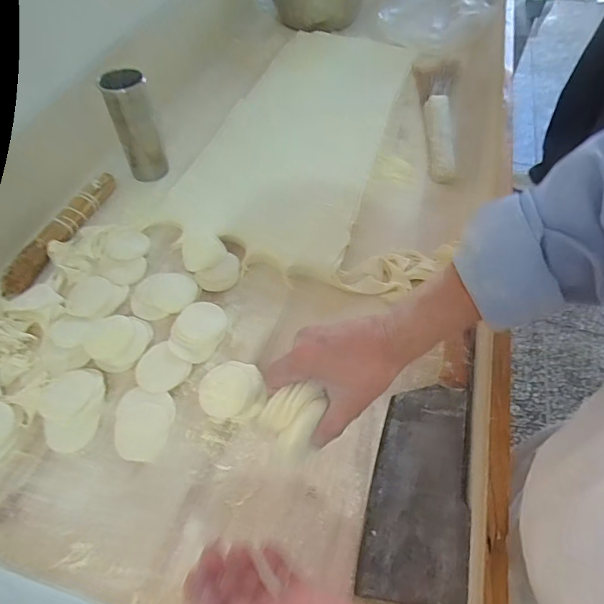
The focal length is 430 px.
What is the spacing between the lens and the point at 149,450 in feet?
1.466

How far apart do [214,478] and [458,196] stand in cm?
55.0

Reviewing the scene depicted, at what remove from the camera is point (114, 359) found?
0.502m

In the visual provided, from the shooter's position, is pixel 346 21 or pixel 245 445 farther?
pixel 346 21

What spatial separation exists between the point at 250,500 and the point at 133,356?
0.220 metres

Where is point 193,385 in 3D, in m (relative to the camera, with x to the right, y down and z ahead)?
(-0.125, 0.096, 0.490)

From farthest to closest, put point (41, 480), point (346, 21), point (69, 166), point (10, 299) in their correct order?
point (346, 21), point (69, 166), point (10, 299), point (41, 480)

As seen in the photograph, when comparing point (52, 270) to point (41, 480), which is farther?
point (52, 270)

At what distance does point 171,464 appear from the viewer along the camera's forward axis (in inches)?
17.28

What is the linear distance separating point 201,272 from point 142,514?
29.8cm

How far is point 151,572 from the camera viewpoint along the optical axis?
385 mm

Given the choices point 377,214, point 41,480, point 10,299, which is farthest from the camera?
point 377,214

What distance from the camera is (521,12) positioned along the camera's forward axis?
129.3cm

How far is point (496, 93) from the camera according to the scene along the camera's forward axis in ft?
3.331

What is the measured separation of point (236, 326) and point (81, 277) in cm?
23.1

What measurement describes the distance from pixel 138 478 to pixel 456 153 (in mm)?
685

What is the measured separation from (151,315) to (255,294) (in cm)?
13.4

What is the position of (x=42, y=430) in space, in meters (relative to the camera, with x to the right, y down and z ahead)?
(-0.278, 0.138, 0.457)

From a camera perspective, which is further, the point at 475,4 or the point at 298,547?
the point at 475,4

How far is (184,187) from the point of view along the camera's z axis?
2.278 feet

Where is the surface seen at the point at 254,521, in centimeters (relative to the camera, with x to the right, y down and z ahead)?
(-4.5, 20.7, 40.4)

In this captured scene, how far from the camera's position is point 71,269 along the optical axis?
58.1 centimetres

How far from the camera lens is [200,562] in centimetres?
30.2
